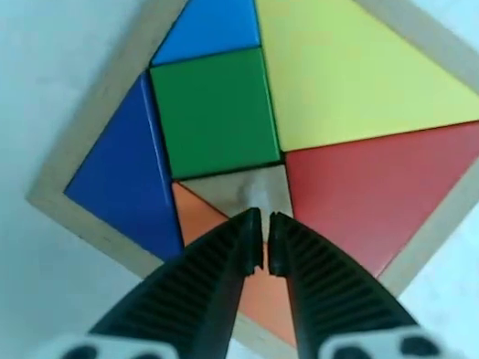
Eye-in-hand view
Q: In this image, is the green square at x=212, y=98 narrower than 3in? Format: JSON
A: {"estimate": true}
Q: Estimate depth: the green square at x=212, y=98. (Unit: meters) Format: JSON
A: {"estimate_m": 0.129}
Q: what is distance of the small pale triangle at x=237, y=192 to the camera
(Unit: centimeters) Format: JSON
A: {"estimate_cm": 13.7}
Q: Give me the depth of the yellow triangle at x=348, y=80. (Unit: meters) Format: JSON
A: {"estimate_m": 0.127}
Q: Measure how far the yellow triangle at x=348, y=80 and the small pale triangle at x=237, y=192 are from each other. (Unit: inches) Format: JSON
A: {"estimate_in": 2.0}
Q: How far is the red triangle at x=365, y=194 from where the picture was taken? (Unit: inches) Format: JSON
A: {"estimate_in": 5.3}
